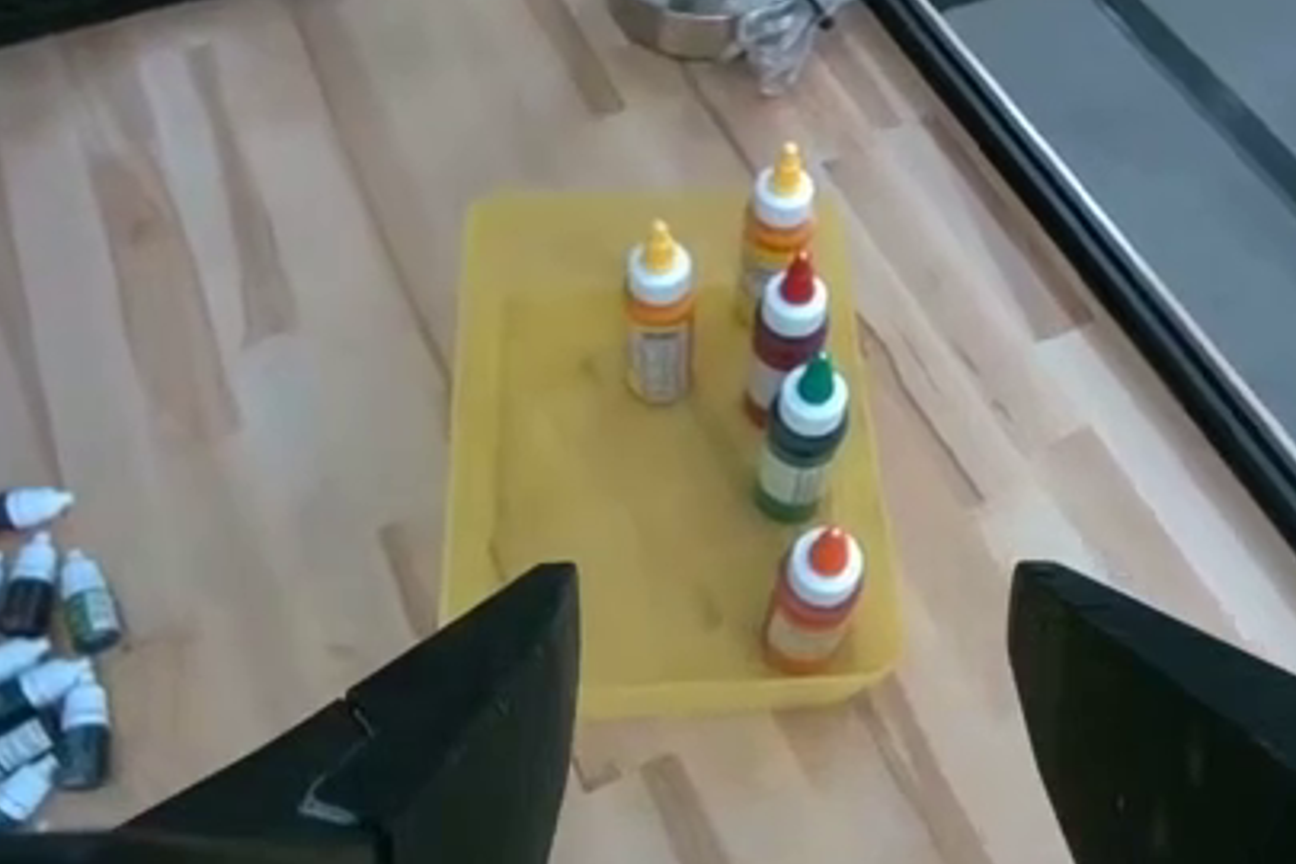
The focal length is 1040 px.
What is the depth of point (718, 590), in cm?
48.9
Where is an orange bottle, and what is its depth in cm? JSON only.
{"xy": [664, 267], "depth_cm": 45.2}
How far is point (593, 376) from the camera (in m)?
0.542
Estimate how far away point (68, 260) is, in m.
0.562
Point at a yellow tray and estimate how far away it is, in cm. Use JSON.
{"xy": [600, 478], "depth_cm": 51.4}
